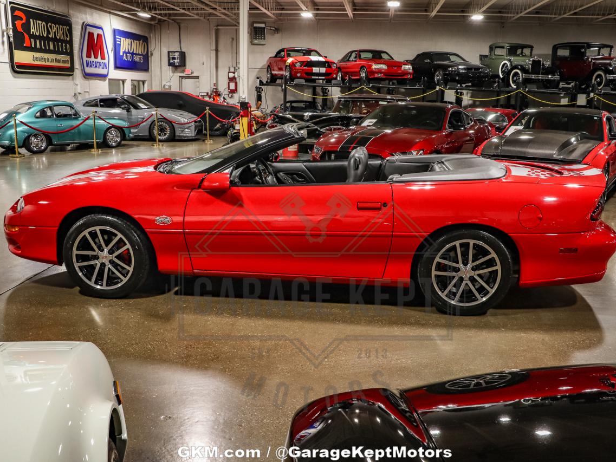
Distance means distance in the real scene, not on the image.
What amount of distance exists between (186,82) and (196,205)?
918 inches

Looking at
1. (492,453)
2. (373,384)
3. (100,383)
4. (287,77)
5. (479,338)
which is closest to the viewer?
(492,453)

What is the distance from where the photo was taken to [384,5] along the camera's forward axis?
21785 millimetres

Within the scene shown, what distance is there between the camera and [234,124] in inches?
607

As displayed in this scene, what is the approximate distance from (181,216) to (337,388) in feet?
5.22

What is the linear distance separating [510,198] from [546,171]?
24.5 inches

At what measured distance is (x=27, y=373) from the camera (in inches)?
61.5

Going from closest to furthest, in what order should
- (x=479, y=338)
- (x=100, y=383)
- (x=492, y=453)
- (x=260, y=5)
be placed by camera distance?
(x=492, y=453)
(x=100, y=383)
(x=479, y=338)
(x=260, y=5)

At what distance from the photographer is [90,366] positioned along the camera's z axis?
1.76 metres

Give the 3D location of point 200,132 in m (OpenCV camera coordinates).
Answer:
(-3.63, -3.30, 18.32)

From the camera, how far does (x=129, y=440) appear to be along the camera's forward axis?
2.32 meters

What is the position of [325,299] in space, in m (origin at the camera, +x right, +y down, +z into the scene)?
(0.13, 0.49, 3.92)

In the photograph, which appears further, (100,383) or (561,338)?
(561,338)

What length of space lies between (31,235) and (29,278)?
2.24ft

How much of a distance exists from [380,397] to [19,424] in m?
0.95

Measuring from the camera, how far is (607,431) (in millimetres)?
1254

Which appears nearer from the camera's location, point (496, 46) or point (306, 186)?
point (306, 186)

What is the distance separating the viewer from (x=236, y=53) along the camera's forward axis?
24706 millimetres

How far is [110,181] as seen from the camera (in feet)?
12.4

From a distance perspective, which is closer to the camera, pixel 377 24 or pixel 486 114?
pixel 486 114

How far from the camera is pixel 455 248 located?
3533 millimetres

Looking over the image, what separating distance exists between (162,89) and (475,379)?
25.5m

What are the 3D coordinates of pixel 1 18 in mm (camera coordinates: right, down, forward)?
(-8214, -5715, 14676)
